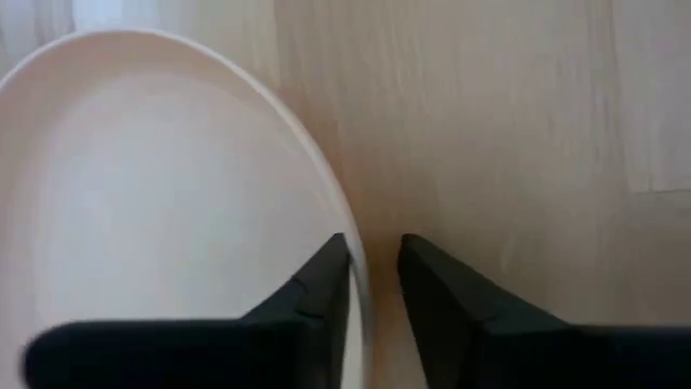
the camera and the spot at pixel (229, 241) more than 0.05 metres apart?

Yes.

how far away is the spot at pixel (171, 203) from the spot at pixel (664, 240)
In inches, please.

Just about 5.8 inches.

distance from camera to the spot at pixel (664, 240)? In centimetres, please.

Its depth is about 8.6 centimetres.

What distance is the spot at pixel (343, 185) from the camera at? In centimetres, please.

Somewhere near 11.1 centimetres.

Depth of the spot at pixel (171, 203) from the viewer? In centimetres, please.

Approximately 12.4 centimetres.

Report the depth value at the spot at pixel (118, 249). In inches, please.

Looks like 5.2 inches.

